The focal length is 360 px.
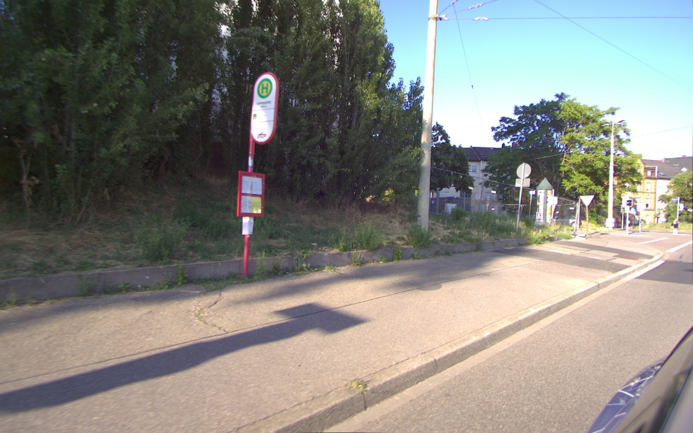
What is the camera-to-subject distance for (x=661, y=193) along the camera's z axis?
66.9 metres

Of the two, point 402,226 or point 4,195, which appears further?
point 402,226

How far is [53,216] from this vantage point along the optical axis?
6.31m

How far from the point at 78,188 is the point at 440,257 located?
8.03 m

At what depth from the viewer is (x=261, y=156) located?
1033cm

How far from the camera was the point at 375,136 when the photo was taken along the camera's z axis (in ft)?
37.5

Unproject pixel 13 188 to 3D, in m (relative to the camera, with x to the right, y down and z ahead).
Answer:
(-5.85, -0.40, 6.38)

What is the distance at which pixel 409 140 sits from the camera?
485 inches

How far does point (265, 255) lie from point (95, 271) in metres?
2.58

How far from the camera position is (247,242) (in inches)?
289

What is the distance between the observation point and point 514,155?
50.6 m

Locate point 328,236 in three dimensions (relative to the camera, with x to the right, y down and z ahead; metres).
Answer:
(-0.32, 0.58, 8.95)

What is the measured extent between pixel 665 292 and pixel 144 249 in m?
9.66

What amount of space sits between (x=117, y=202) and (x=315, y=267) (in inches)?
171

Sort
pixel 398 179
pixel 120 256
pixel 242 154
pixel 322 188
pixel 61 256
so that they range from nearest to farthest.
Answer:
pixel 61 256 → pixel 120 256 → pixel 242 154 → pixel 398 179 → pixel 322 188

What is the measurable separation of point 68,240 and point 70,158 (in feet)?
6.11

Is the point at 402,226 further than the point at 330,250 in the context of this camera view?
Yes

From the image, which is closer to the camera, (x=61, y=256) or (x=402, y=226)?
(x=61, y=256)

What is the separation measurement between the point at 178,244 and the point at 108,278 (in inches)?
44.0

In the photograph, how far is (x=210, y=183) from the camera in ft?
32.4

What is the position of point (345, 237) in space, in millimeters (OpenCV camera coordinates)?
(89, 601, 8943)

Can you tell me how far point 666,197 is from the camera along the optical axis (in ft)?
221

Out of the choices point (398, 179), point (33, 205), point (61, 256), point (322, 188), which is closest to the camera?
point (61, 256)
